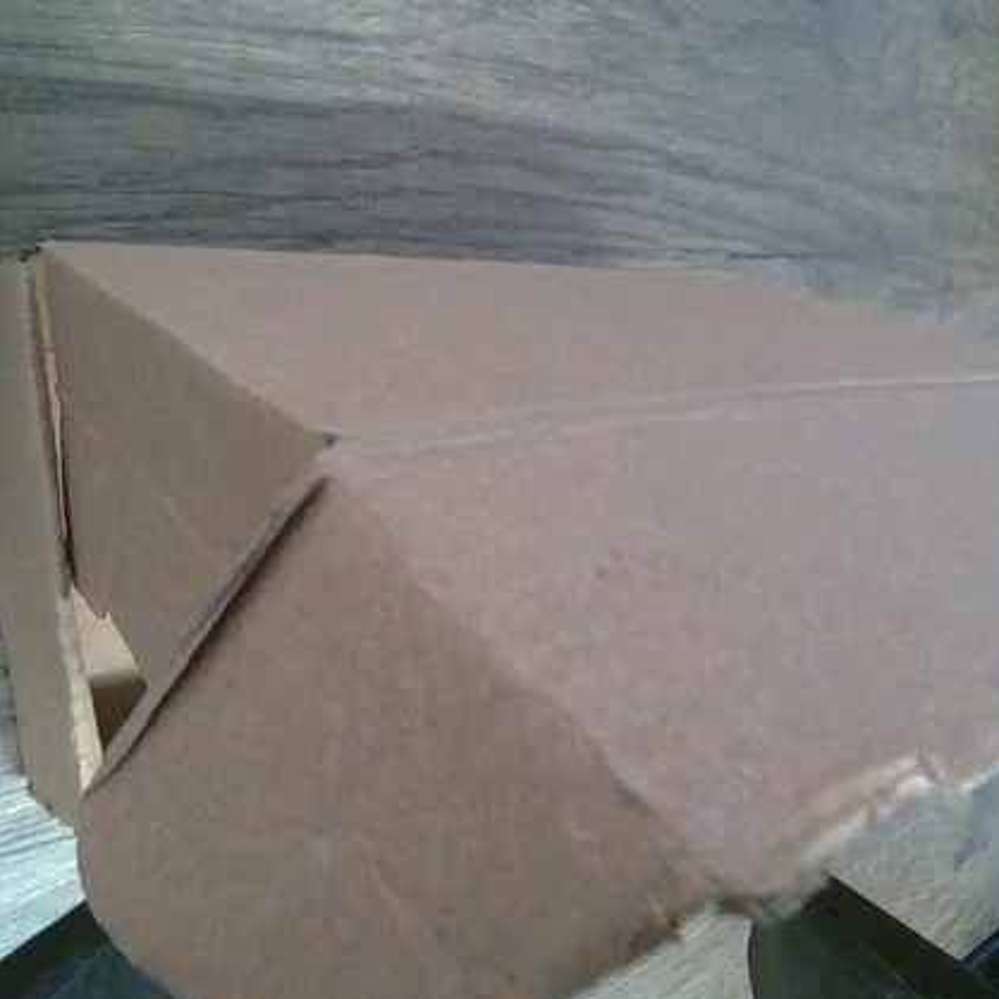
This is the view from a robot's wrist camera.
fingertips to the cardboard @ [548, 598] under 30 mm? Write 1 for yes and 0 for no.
0
